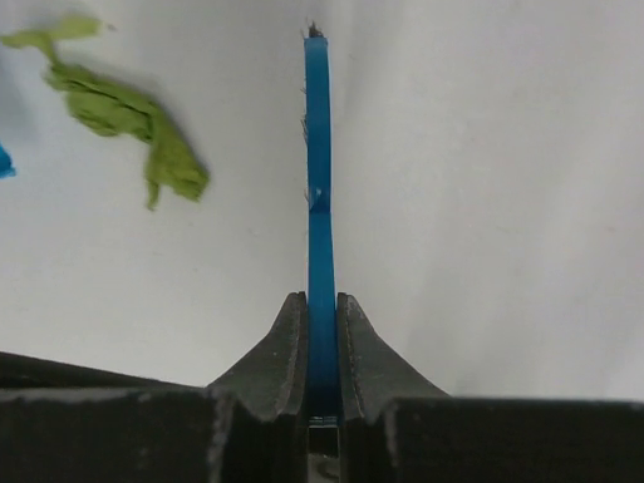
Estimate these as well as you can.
(1) Which is nearer to the camera, would you say: the surface at (203, 65) or the surface at (414, 354)?
Solution: the surface at (203, 65)
(2) Which is nearer to the camera, would you say: the surface at (104, 333) or the surface at (411, 175)?
Solution: the surface at (411, 175)
(3) What distance is the surface at (440, 310) from the camera at? I need it in centimeters. A rough figure will do.
Solution: 33 cm
(4) Compute the depth of the surface at (438, 314) in camera coordinates. I need it in centimeters. A rough figure will do.
Solution: 33 cm
(5) Checking: how far is the surface at (440, 310) from the surface at (203, 65)? I need it in centimeters. A rough figure will do.
Solution: 22 cm
